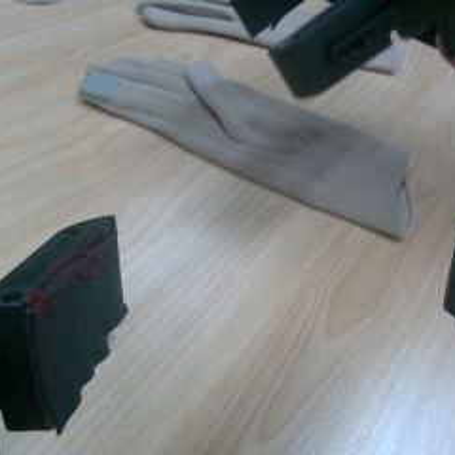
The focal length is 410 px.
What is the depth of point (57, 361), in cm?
7.1
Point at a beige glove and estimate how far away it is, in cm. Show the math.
Location: (300, 154)
Edge pixels: (100, 65), (412, 202)
Span in pixels = sqrt((412 - 100)^2 + (202 - 65)^2) = 341 px
True span: about 23.9 cm
Depth = focal length * true span / span in pixels = 410 * 23.9 / 341 = 28.7 cm
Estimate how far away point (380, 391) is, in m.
0.188
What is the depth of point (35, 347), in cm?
6.5
